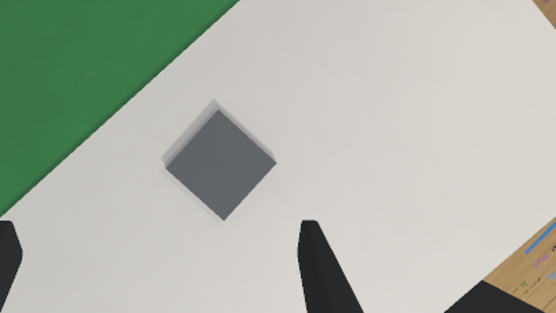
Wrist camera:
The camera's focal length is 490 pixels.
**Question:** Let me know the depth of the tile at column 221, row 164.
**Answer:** 409 millimetres

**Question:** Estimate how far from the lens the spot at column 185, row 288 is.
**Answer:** 413 millimetres

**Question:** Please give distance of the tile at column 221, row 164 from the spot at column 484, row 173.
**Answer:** 226 millimetres

